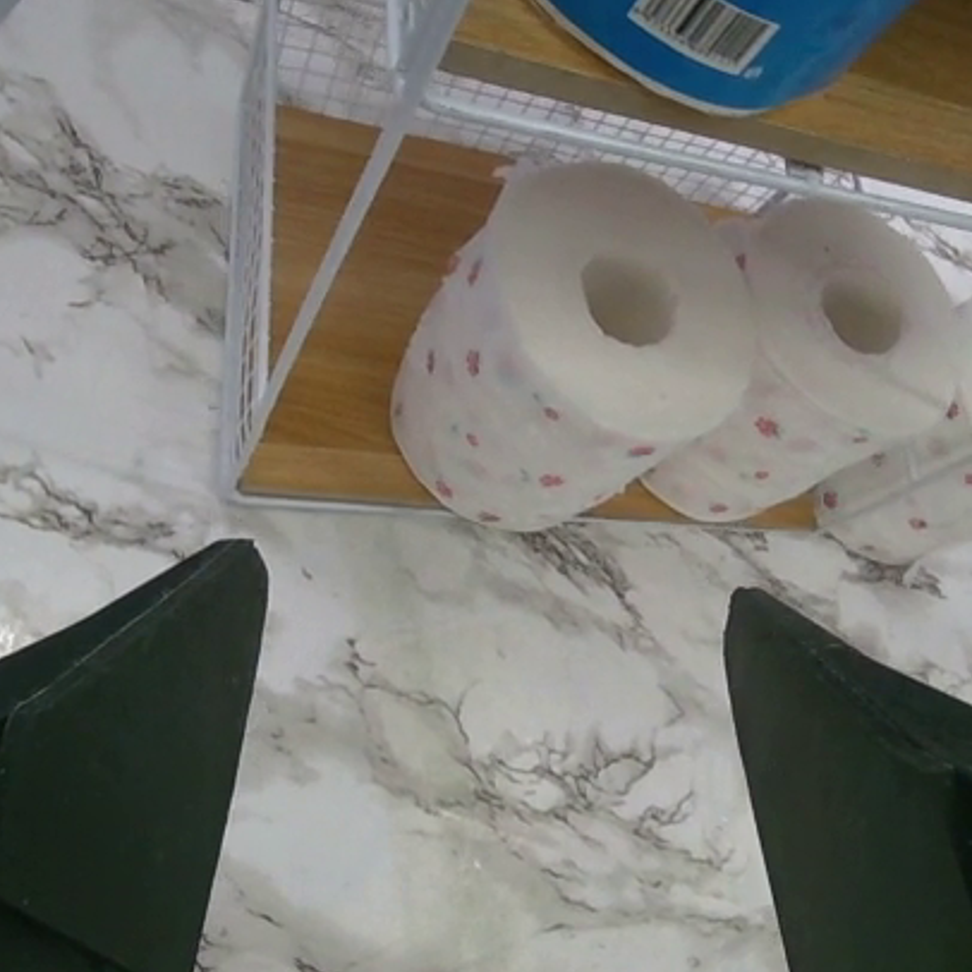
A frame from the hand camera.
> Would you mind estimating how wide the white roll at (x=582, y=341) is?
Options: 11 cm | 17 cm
11 cm
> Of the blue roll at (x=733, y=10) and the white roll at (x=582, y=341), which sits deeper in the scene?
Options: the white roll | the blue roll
the white roll
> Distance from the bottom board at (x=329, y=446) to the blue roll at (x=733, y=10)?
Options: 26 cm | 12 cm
26 cm
